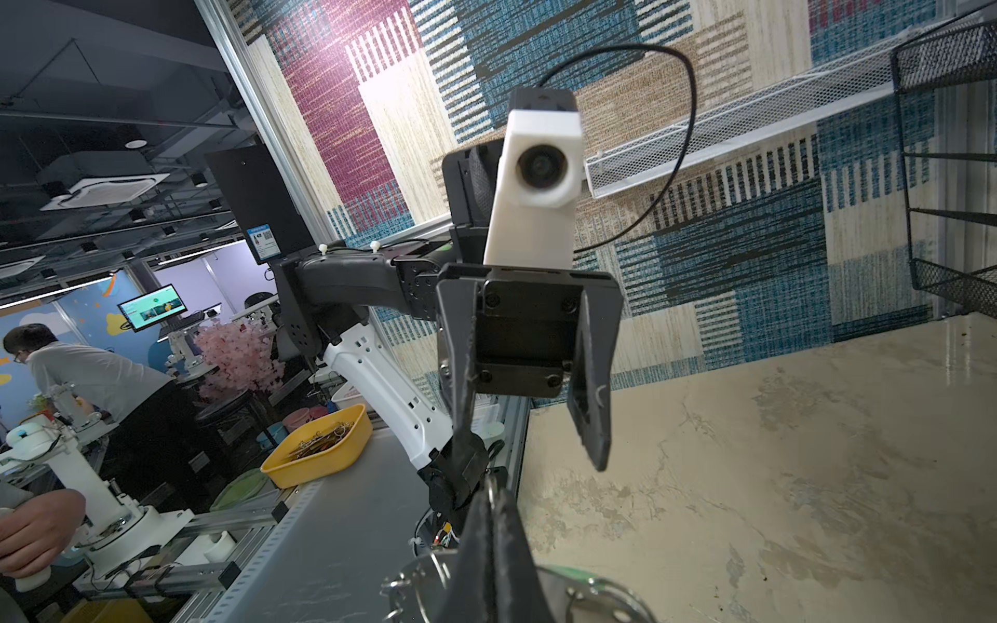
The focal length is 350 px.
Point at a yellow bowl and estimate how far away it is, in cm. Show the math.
Position in the image: (288, 472)
Opposite edges: (261, 471), (371, 428)
Span in the image = sqrt((371 - 261)^2 + (471 - 428)^2) = 118 px
Actual span ≈ 26.4 cm
Distance = focal length * actual span / span in the image = 350 * 26.4 / 118 = 78.3 cm
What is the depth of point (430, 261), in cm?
30.1
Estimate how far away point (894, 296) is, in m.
0.588
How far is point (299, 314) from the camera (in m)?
0.427
